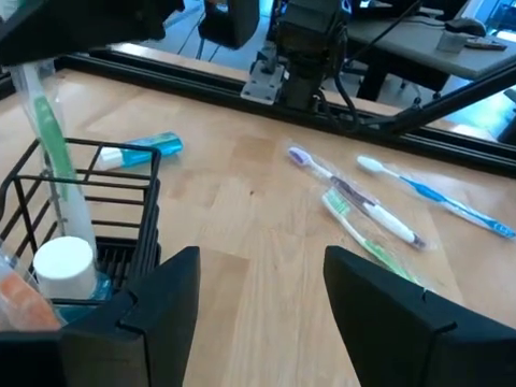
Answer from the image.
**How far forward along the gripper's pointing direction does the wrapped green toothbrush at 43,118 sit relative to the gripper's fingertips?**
7.5 centimetres

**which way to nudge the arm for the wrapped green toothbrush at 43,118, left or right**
Left

